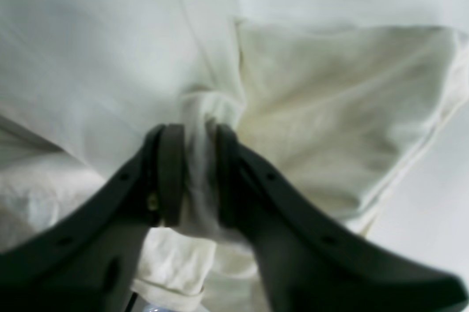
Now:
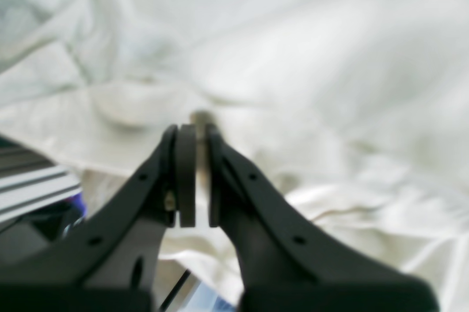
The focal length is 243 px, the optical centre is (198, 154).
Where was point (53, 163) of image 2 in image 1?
out of view
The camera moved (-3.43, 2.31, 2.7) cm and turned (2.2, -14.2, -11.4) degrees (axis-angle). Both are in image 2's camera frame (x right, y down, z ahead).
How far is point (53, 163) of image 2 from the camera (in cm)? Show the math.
In image 1: out of view, so can't triangulate
Estimated depth ≈ 30.5 cm
